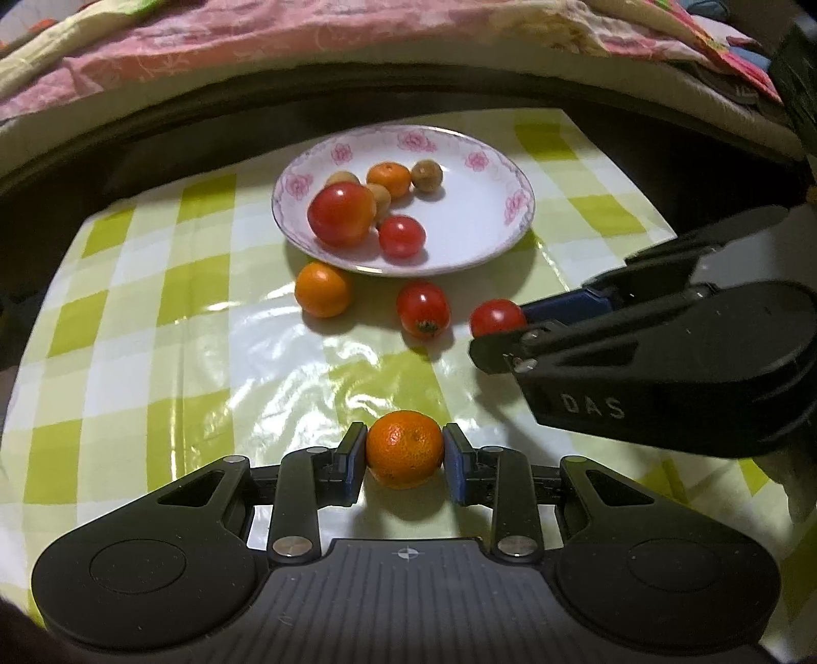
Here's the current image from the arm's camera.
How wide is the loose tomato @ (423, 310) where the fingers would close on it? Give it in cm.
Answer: 2.8 centimeters.
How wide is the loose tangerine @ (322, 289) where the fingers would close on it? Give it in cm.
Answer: 3.4 centimeters.
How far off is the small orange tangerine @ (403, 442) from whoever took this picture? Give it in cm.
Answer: 13.6 centimeters.
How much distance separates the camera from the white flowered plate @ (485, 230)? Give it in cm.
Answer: 25.9 centimeters.
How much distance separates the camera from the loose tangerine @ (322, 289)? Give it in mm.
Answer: 206 millimeters.
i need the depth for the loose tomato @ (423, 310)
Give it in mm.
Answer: 201 millimeters.
